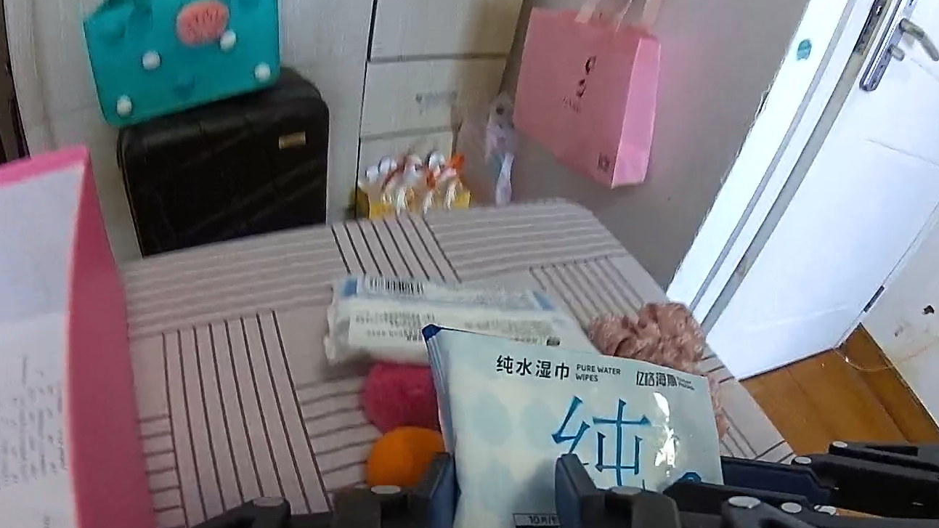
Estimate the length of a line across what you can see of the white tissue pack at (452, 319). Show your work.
True size ≈ 12.8 cm
Endpoints: (327, 319), (573, 319)
Size in pixels = 573 - 327 = 246 px
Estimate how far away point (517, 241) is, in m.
0.396
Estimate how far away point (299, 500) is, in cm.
22.8
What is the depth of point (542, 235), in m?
0.410
